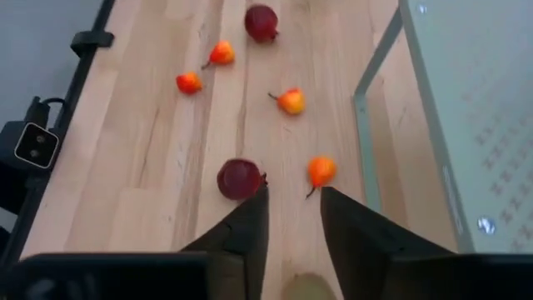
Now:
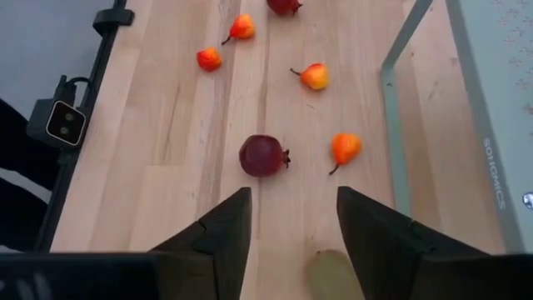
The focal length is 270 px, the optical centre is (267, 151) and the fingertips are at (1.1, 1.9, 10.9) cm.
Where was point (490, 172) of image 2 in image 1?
[449, 198]
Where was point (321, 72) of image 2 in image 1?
[297, 97]
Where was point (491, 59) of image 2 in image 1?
[447, 95]
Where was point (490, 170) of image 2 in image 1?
[448, 196]
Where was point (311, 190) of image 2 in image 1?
[289, 212]
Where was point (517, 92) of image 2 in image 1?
[470, 125]
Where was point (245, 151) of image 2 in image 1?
[223, 175]
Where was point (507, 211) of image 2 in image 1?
[464, 234]
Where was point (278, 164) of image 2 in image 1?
[256, 188]
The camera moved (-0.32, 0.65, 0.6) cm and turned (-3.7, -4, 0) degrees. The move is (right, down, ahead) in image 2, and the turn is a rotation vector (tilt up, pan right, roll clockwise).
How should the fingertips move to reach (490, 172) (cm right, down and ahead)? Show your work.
In image 1: (449, 198)
Lens distortion: small
Without the rotation = (449, 198) rotated by (3.7, 4, 0) degrees = (476, 182)
Shift in x = 476 − 490 = -14 px
Pixels from centre = 476 − 267 = 209 px
Depth = (focal length × move right − pixels from centre × move ahead) ÷ shift = (270 × (-0.32) − 209 × 0.6) ÷ (-14) = (-86.4 − 125.4) ÷ (-14) = -211.8 ÷ (-14) = 15.1 cm
Right of the camera ≈ 12.7 cm
Down from the camera ≈ 1.2 cm
From the fingertips = (right, down, depth) − fingertips = (12.7, 1.2, 15.1) − (1.1, 1.9, 10.9) = (11.6, -0.7, 4.2) cm
Between the fingers? no
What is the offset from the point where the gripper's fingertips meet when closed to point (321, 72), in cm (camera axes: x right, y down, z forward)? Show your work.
In image 1: (297, 97)
Lens distortion: small
Without the rotation = (297, 97) rotated by (3.7, 4, 0) degrees = (317, 78)
Shift in y = 78 − 72 = 6 px, too small to triangulate
Estimated depth ≈ 32.0 cm
Right of the camera = (x − centre x) × depth ÷ focal length = (321 − 267) × 32.0 ÷ 270 = 6.4 cm
Down from the camera = (y − centre y) × depth ÷ focal length = (72 − 151) × 32.0 ÷ 270 = -9.4 cm
From the fingertips = (right, down, depth) − fingertips = (6.4, -9.4, 32.0) − (1.1, 1.9, 10.9) = (5.3, -11.3, 21.1) cm
Between the fingers? no
